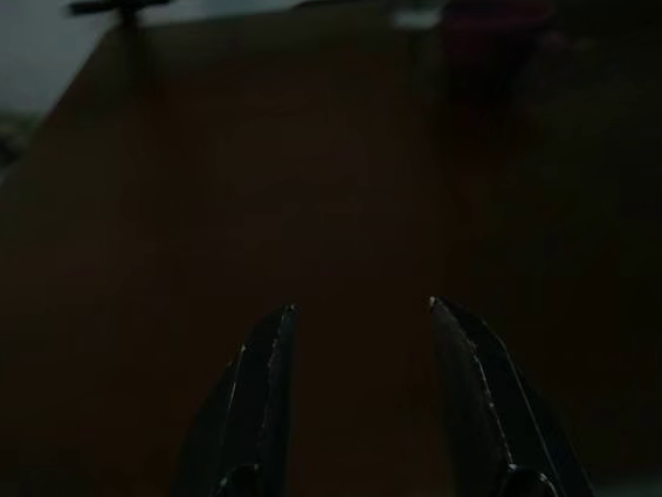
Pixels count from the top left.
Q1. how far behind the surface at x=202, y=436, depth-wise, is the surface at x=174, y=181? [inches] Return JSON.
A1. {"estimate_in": 11}

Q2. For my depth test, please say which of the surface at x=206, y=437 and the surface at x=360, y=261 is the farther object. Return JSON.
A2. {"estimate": "surface at x=360, y=261"}

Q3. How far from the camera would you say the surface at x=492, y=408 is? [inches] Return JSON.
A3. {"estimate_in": 3}

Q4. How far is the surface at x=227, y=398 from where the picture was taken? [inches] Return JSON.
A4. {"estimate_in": 3}

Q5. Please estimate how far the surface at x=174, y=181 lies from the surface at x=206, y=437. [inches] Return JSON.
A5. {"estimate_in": 12}

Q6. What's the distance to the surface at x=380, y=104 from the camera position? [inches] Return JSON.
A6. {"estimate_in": 17}

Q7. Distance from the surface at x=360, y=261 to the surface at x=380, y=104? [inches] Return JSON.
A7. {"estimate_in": 8}

